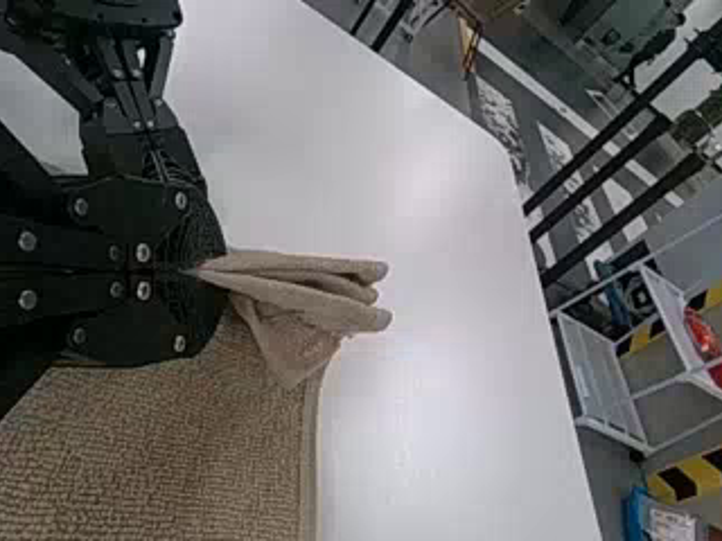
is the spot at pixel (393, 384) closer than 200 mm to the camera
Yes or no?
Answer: no
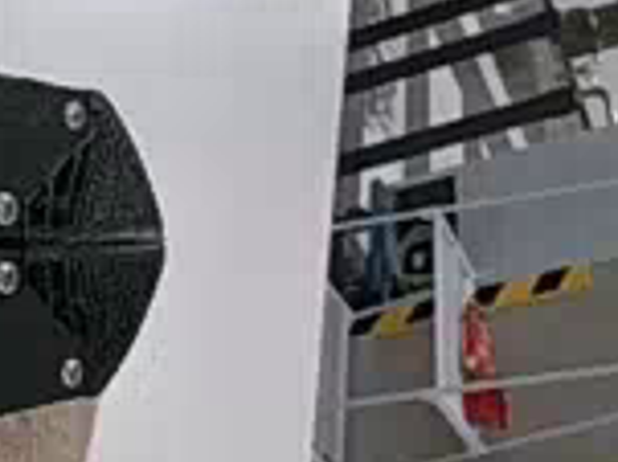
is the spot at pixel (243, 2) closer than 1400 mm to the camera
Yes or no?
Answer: yes
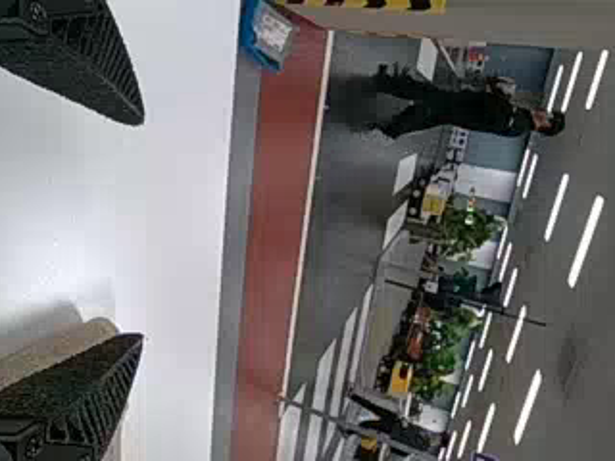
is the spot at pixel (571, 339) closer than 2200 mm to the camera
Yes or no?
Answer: no
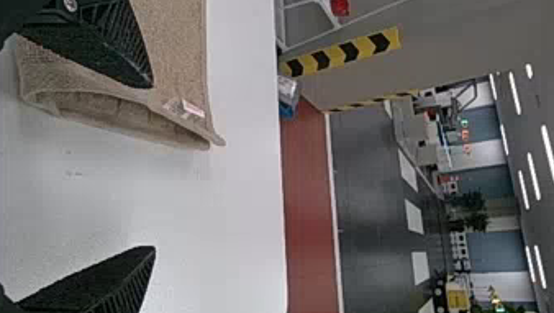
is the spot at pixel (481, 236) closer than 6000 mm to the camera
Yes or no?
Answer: no
